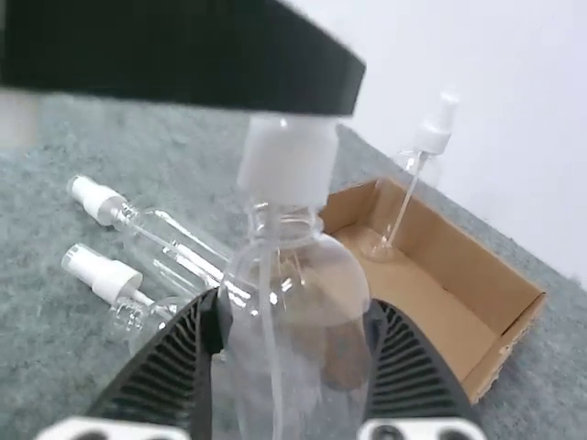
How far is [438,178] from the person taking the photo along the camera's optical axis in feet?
1.651

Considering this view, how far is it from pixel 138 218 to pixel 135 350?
112mm

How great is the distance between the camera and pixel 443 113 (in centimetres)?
28.7

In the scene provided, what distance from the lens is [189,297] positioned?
26.7 cm

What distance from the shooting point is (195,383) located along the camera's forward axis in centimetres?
8.9

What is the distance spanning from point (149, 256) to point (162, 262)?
0.010 meters

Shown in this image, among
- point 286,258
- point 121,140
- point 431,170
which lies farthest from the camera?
point 121,140

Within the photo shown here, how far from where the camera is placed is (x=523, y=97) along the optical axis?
0.419 m

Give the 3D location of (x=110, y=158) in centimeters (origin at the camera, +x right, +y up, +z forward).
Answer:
(-16.3, 5.3, 35.2)

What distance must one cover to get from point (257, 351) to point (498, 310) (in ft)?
0.914

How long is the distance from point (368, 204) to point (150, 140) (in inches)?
8.43

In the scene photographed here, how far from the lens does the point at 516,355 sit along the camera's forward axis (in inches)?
12.87

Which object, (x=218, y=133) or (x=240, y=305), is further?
(x=218, y=133)

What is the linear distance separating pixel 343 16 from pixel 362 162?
0.188 meters

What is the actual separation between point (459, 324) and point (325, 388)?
0.245 meters

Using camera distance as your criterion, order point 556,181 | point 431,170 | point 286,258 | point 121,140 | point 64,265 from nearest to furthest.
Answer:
point 286,258 → point 64,265 → point 431,170 → point 121,140 → point 556,181

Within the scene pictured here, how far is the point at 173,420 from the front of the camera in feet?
0.256

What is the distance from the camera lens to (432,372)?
88mm

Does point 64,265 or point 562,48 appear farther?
point 562,48

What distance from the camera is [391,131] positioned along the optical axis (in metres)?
0.527

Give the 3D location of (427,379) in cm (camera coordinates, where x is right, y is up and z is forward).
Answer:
(2.6, -3.3, 8.7)

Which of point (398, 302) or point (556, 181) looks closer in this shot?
point (398, 302)

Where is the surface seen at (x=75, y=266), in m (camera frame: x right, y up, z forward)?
(-0.135, -0.027, 0.247)
